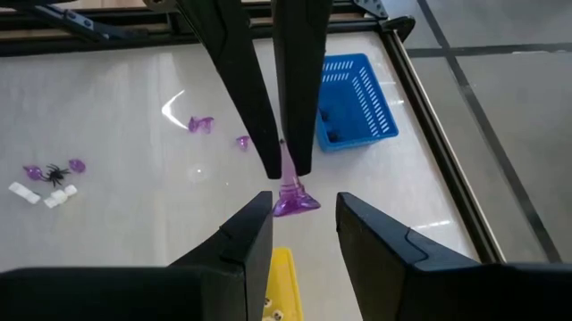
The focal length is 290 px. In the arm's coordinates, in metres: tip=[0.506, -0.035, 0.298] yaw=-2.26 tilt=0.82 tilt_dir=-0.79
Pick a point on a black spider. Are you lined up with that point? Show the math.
Black spider: at (56, 173)
Going straight down, the gripper lands at: (267, 274)
Offset right in the picture ≈ -0.283 m
Offset up in the picture ≈ 0.115 m
Picture right, in the arm's axes = (cos(yaw), sin(yaw)) = (cos(-2.26), sin(-2.26)) = (-0.636, -0.772)
Picture up, in the arm's axes = (-sin(yaw), cos(yaw)) = (0.772, -0.636)
Move = offset right · picture right + offset up · picture up = -0.283 · (-0.636, -0.772) + 0.115 · (0.772, -0.636) = (0.269, 0.145) m
Goal = tip + move = (0.506, -0.035) + (0.269, 0.145) = (0.775, 0.110) m
Length of the move = √(0.269² + 0.145²) = 0.306 m
Lined up (within 0.02 m)? 0.306 ≥ 0.02, so no
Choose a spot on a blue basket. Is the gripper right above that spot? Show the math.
Blue basket: at (356, 123)
Going straight down, the gripper lands at: (267, 274)
Offset right in the picture ≈ 0.137 m
Offset up in the picture ≈ 0.233 m
Picture right, in the arm's axes = (cos(yaw), sin(yaw)) = (cos(-2.26), sin(-2.26)) = (-0.636, -0.772)
Picture up, in the arm's axes = (-sin(yaw), cos(yaw)) = (0.772, -0.636)
Move = offset right · picture right + offset up · picture up = 0.137 · (-0.636, -0.772) + 0.233 · (0.772, -0.636) = (0.093, -0.254) m
Goal = tip + move = (0.506, -0.035) + (0.093, -0.254) = (0.599, -0.289) m
Length of the move = √(0.093² + (-0.254)²) = 0.270 m
Lined up (within 0.02 m)? 0.270 ≥ 0.02, so no
